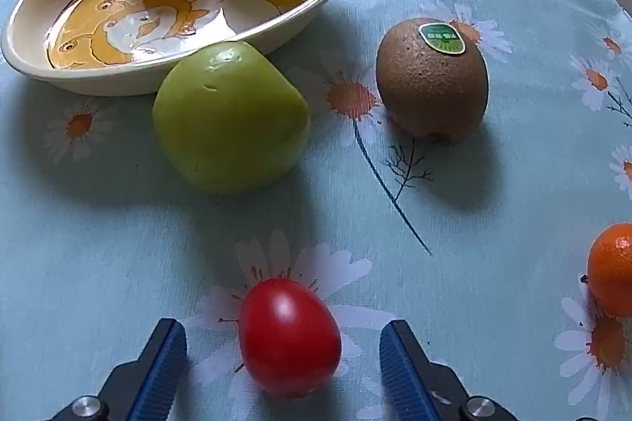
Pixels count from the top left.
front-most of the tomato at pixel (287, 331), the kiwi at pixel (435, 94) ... tomato
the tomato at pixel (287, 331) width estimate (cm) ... 2.7
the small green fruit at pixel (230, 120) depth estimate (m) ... 0.112
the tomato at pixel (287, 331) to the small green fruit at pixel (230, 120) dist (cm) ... 6.1
